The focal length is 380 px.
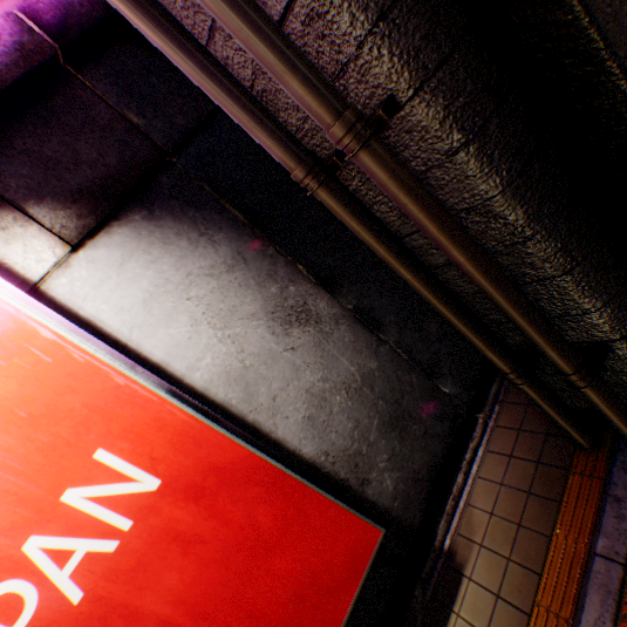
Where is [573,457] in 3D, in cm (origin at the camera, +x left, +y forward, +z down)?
(-268, 373, 148)

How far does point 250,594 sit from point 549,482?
10.2 ft

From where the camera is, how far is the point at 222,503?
281 centimetres

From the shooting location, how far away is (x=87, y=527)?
2446mm

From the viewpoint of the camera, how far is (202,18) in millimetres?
2451

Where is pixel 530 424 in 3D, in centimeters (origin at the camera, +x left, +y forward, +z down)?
(-259, 436, 133)

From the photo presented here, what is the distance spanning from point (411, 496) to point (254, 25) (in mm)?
4590

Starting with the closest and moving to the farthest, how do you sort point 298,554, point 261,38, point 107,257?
point 261,38 < point 298,554 < point 107,257

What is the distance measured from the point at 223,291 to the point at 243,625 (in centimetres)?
270

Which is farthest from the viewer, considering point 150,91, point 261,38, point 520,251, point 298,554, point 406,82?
point 150,91

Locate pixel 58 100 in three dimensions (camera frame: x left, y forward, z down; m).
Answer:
(2.14, 3.25, -1.79)

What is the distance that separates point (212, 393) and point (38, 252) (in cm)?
180

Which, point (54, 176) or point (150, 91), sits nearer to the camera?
point (54, 176)

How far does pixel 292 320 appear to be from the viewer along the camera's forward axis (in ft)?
13.0

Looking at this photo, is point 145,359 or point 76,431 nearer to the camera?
point 76,431

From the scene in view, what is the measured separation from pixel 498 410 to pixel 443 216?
3.54 meters

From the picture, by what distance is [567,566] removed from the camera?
3215mm

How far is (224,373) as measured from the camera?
3.61m

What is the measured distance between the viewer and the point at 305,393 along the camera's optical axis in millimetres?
3947

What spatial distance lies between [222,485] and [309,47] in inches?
118

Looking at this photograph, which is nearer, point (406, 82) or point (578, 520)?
point (406, 82)

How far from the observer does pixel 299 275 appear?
4079 millimetres

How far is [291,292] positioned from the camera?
401 cm
